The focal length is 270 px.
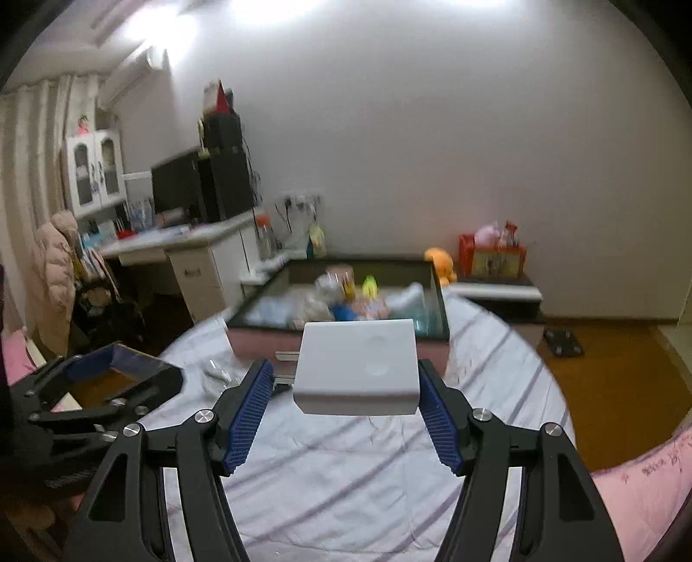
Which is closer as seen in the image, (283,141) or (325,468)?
(325,468)

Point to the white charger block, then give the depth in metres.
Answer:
(357, 368), 0.100 metres

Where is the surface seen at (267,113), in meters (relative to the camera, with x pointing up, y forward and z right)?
(1.008, 1.180, -0.403)

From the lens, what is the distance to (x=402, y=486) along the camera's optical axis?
6.81 inches

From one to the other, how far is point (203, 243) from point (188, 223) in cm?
46.3

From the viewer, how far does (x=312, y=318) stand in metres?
0.35

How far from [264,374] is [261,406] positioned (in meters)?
0.01

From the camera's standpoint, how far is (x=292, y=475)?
0.623 feet

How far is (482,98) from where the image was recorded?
90.7cm

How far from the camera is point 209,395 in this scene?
275mm

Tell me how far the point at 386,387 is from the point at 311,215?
4.607 feet

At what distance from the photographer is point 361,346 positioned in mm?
107

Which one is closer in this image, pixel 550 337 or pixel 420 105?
pixel 420 105

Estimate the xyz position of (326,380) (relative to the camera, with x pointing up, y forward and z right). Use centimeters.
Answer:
(-3.2, 9.7, -0.5)

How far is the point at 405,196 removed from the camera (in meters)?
1.26

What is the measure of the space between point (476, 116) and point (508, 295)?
88.5 cm

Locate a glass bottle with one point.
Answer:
[219, 372]

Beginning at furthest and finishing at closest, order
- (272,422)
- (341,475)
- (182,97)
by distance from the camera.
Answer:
(182,97), (272,422), (341,475)

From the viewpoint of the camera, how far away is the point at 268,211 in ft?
4.78
